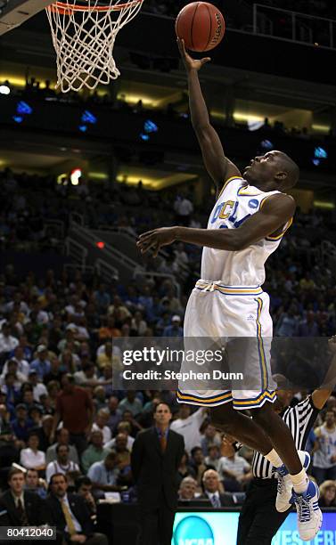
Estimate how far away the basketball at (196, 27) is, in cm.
554.3
